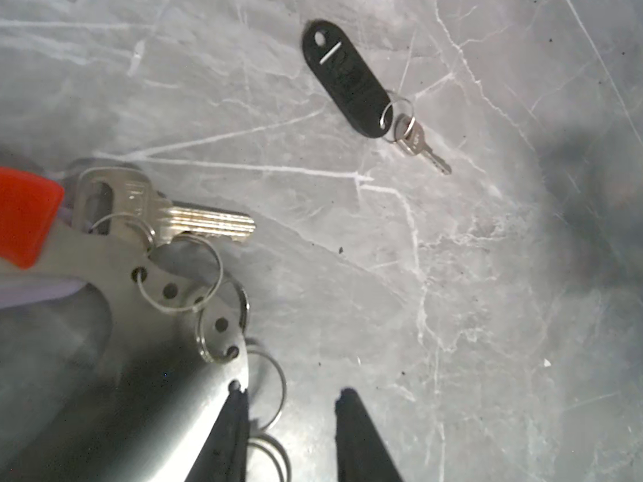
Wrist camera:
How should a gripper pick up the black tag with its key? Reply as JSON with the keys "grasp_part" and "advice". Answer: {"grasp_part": "the flat body of the black tag", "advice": "Close the fingers across the tag's long sides and lift gently, letting the ring and small key hang freely."}
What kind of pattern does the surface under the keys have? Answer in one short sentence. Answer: It is grey with white, marble-like veins.
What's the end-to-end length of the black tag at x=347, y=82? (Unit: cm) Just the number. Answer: 4.9
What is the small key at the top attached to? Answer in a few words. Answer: A black tag, by a ring
